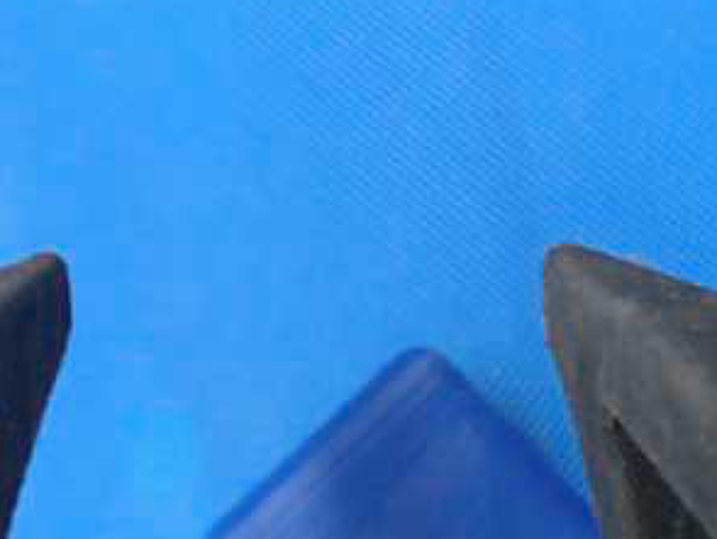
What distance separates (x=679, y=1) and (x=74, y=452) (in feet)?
0.377

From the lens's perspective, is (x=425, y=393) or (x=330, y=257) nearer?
(x=425, y=393)

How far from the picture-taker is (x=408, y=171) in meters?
0.242

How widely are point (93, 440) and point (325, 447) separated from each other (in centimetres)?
4.1

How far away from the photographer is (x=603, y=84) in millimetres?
244

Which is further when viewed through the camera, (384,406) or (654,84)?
(654,84)

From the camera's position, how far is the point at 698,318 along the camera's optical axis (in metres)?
0.126

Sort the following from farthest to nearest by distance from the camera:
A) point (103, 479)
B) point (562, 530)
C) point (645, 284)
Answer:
point (103, 479)
point (562, 530)
point (645, 284)

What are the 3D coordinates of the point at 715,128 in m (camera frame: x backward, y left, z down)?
(-0.241, -0.054, -0.021)

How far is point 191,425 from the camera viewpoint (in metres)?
0.235

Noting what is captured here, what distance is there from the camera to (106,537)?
23.2cm

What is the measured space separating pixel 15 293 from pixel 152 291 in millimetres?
99

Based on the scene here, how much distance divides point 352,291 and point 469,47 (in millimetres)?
43

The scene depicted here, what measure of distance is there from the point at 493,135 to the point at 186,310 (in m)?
0.054

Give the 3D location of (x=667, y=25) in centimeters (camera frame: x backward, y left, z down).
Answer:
(-24.5, -4.7, -3.8)

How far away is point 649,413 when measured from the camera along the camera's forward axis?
0.386ft

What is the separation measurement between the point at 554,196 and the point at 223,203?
0.050 meters

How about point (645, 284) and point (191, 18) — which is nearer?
point (645, 284)

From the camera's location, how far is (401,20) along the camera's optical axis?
248 millimetres

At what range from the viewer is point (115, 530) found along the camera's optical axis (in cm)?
23.2

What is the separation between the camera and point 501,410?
0.233 metres

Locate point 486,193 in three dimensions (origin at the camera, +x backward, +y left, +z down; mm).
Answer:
(-241, -19, -11)

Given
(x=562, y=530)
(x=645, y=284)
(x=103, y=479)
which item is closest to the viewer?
(x=645, y=284)
